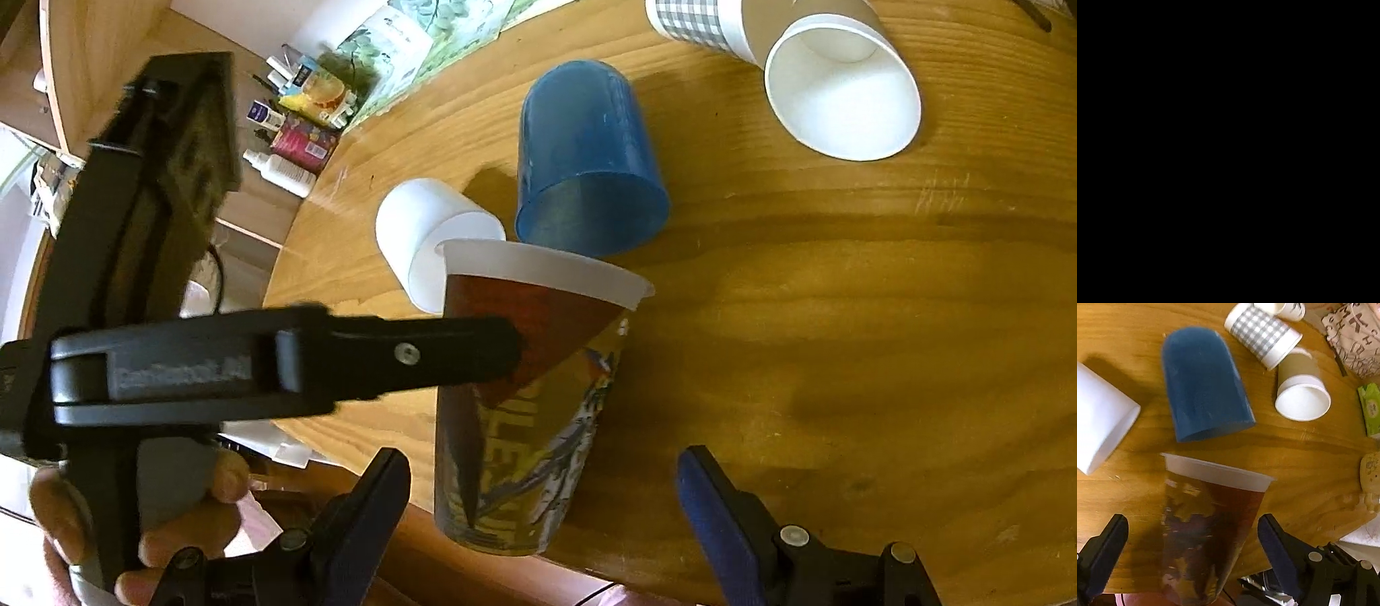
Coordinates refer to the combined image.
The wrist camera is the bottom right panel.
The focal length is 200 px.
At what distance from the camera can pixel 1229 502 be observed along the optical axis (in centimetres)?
11.0

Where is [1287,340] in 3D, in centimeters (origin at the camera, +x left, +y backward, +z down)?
(-7.5, -19.8, -13.1)

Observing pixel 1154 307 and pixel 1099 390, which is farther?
pixel 1154 307

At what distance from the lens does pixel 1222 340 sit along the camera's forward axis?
163 mm

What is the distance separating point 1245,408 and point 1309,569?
0.12 meters

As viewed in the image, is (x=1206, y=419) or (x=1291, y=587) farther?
(x=1206, y=419)

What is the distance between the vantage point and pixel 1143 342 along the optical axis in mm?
177

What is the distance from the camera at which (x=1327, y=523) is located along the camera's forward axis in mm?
292

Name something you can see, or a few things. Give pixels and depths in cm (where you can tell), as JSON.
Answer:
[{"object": "patterned bag", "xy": [1361, 339]}, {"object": "brown paper cup", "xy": [1300, 388]}, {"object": "green tissue pack", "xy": [1374, 410]}, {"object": "checked paper cup", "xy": [1261, 333], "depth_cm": 20.1}, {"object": "blue cup", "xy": [1204, 385], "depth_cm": 14.5}, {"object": "yellow mug", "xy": [1377, 475]}]

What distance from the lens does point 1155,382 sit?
0.587 feet

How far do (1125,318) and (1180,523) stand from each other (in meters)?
0.23

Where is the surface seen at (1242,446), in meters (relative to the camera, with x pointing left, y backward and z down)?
(-0.016, -0.219, -0.009)

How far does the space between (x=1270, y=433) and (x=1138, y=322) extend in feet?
0.69

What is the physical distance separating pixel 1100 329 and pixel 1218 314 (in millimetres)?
165

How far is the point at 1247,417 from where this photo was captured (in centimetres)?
15.5

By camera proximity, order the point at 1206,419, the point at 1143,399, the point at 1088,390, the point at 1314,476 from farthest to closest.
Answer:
the point at 1314,476 > the point at 1143,399 > the point at 1206,419 > the point at 1088,390

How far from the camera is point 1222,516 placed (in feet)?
0.36

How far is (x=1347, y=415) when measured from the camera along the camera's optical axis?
373 mm
